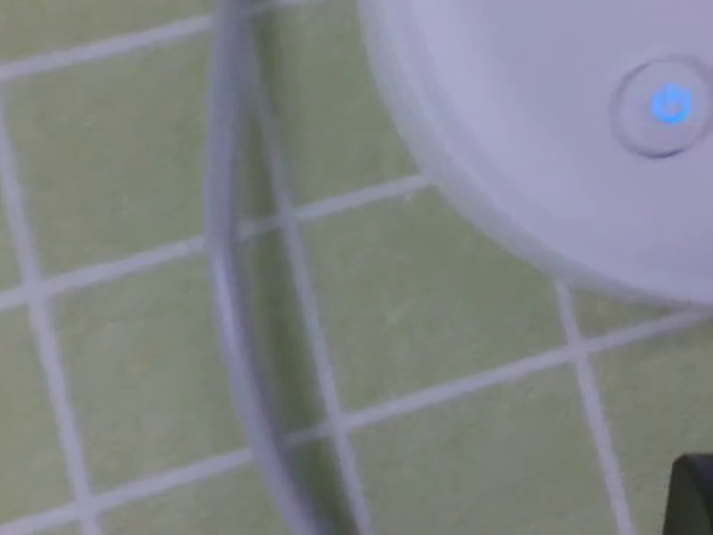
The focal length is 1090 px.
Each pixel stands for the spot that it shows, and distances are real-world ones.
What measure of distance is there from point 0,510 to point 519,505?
0.096 meters

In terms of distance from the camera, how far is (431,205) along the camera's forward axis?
0.209 metres

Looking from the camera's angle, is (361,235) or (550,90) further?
(361,235)

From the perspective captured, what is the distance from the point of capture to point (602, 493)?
0.689 ft

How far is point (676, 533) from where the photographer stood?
4.48 inches

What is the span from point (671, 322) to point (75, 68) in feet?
0.404

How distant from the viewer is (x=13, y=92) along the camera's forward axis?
0.200 meters

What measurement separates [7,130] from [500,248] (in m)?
0.094

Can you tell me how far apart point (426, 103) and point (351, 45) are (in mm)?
31

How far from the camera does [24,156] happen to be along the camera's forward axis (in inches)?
7.88

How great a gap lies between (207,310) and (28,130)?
0.047m

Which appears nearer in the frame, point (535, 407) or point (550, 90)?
point (550, 90)

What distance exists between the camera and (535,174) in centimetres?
18.3

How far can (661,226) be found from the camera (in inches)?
7.27

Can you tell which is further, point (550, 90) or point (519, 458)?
point (519, 458)

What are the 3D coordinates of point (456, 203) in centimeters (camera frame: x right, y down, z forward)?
(1.9, -1.2, 20.4)

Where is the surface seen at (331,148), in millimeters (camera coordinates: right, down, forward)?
(-5, -23, 207)

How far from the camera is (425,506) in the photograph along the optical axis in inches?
8.11

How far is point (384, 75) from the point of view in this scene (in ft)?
0.655

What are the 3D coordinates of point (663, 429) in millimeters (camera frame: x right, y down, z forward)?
(59, 31, 212)

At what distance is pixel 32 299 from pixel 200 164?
0.039 metres
